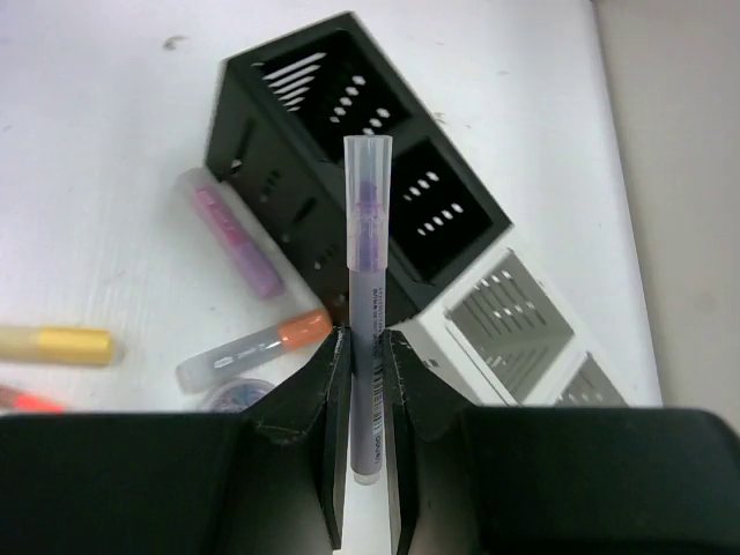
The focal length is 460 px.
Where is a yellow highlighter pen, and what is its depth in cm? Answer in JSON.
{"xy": [71, 346], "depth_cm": 28.8}
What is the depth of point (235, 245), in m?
0.353
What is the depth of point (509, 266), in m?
0.317
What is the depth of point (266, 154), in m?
0.289
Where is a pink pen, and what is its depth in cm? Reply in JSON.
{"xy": [256, 266], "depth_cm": 35.4}
